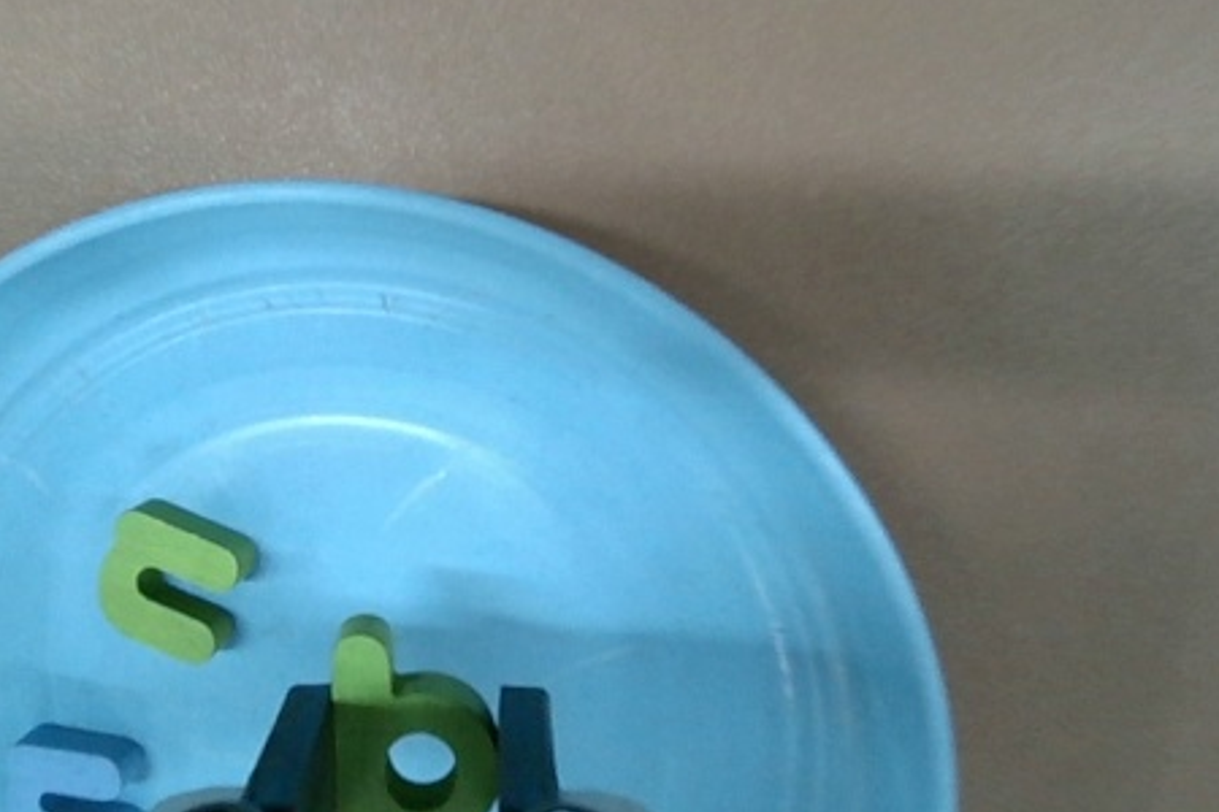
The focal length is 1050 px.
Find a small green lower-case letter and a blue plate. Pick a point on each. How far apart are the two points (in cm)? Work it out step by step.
Small green lower-case letter: pixel (166, 542), depth ≈ 18.2 cm
Blue plate: pixel (475, 439), depth ≈ 17.9 cm
Offset in the image plane ≈ 5.7 cm
Depth offset = 18.2 − 17.9 = 0.3 cm
Total distance = √(offset in the image plane² + depth offset²) = √(5.7² + 0.3²) = 5.7 cm
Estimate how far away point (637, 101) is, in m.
0.171
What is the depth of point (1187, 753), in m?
0.178
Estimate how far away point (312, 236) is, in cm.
16.4
